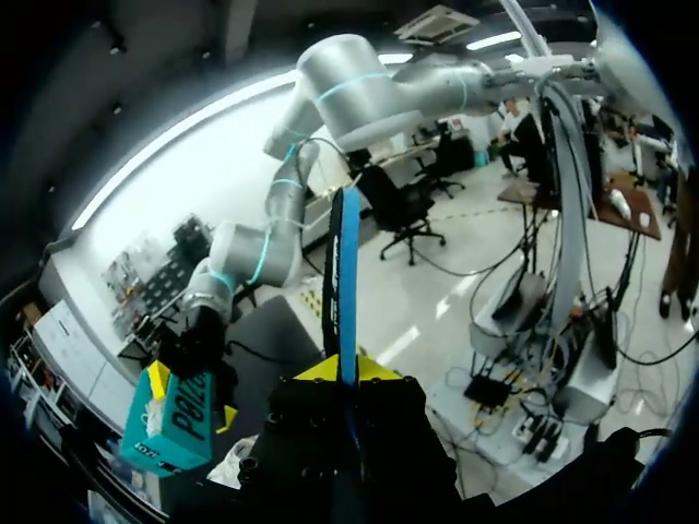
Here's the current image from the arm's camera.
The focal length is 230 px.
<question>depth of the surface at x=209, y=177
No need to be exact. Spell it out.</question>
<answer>Two hundred forty-two centimetres.</answer>
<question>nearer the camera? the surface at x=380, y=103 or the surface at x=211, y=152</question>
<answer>The surface at x=380, y=103.</answer>
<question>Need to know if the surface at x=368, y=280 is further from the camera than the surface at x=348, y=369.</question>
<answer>Yes.</answer>
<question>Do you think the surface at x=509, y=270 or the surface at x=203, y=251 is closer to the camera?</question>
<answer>The surface at x=509, y=270.</answer>
